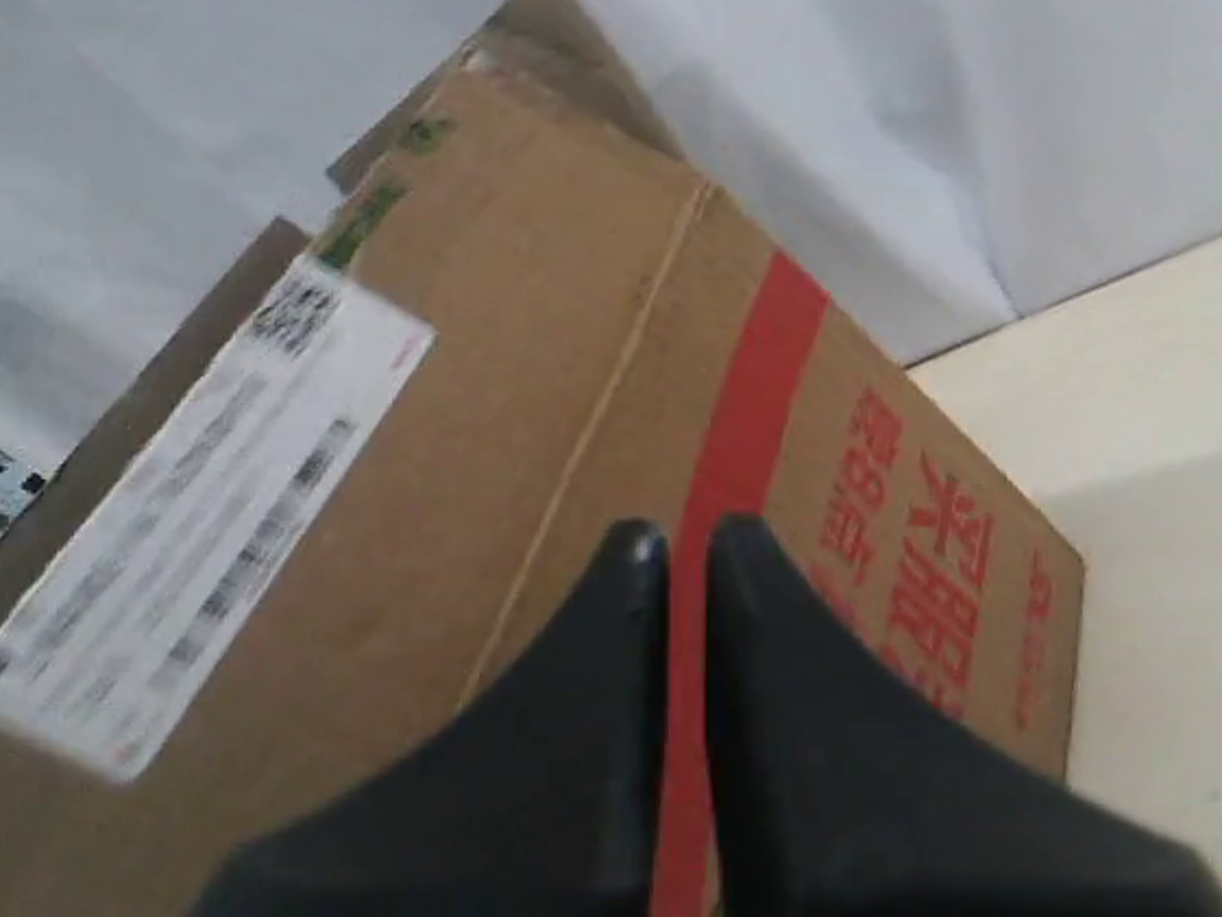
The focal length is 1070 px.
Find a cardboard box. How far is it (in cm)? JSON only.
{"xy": [632, 360], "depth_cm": 22.6}
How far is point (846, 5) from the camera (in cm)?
39.0
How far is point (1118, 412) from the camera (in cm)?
39.4
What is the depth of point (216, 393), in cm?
19.3
